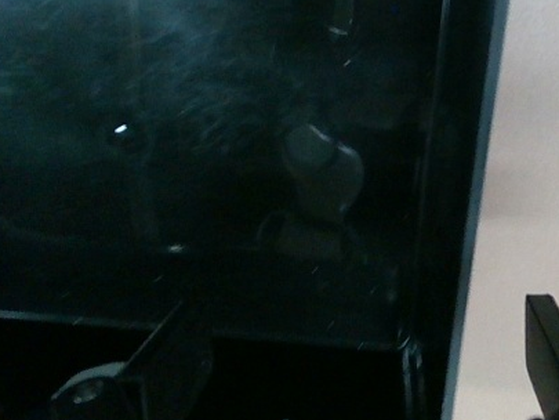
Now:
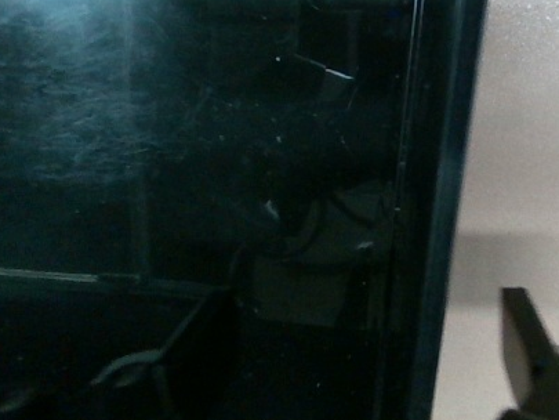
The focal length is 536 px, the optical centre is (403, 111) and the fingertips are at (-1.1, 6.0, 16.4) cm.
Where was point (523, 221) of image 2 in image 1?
[521, 158]
